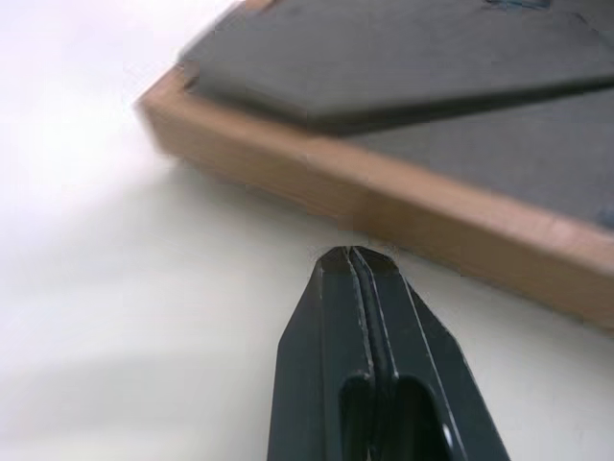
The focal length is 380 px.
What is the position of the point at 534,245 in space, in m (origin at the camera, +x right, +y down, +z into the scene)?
(0.045, 0.003, 0.073)

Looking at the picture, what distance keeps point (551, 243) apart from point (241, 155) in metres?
0.07

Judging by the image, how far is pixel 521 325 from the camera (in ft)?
0.29

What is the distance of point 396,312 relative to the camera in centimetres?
6.5

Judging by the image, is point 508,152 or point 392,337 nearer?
point 392,337

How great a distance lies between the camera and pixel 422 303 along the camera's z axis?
7.0 cm

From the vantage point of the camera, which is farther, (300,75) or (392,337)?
(300,75)

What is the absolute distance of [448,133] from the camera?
9.1 cm

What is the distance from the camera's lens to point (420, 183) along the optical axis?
8.0 cm

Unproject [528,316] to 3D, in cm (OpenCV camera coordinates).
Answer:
(5.3, 2.0, 8.9)

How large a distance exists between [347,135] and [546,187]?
0.05 meters

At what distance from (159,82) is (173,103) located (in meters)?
0.01

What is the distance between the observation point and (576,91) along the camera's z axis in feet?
0.33

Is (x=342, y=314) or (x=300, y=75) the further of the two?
(x=300, y=75)

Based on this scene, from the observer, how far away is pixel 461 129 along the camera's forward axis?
92mm

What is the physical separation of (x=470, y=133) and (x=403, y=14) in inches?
1.82

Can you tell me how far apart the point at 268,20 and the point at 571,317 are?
4.35 inches

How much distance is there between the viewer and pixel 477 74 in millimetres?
96

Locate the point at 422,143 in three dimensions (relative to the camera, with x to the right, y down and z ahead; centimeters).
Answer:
(2.8, -2.1, 9.0)

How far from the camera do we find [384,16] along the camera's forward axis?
0.358ft

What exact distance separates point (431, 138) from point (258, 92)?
4.2cm
